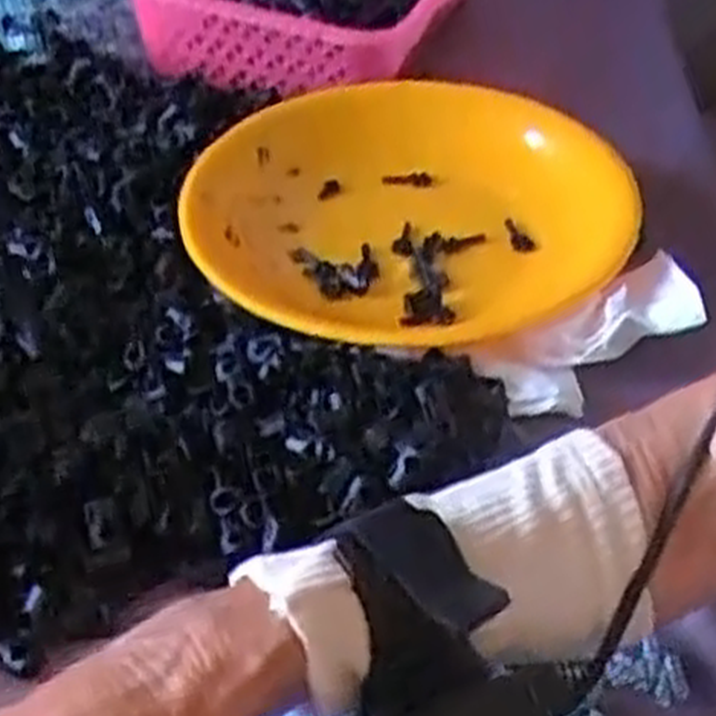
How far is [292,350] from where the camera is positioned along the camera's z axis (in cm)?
53.3

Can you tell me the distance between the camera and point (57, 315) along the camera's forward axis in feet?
1.806

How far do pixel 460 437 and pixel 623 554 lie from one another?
148mm

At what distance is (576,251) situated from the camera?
25.16 inches

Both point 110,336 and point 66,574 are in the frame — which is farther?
point 110,336

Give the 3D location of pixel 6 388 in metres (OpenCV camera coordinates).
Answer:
(-0.152, 0.013, 0.501)

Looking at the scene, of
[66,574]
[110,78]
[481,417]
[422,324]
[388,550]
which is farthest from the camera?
[110,78]

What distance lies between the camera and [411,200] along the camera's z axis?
69.2 cm

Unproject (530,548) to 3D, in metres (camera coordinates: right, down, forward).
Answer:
(0.054, 0.059, 0.351)

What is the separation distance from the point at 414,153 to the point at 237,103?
0.432 feet

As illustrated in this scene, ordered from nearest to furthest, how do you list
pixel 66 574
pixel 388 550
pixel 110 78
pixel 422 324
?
pixel 388 550 → pixel 66 574 → pixel 422 324 → pixel 110 78

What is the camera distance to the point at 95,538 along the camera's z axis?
0.455m

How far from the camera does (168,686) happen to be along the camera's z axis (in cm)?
29.9

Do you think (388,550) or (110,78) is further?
(110,78)

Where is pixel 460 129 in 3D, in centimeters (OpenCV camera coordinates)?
(6.6, -14.6, 72.8)

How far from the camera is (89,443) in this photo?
1.565 ft

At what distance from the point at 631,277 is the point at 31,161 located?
365 millimetres

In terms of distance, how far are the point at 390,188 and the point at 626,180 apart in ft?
0.468

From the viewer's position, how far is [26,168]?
0.694m

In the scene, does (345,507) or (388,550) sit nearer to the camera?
(388,550)

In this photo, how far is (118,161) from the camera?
2.205ft

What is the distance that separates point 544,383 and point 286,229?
19.6cm

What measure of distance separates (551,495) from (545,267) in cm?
28.7
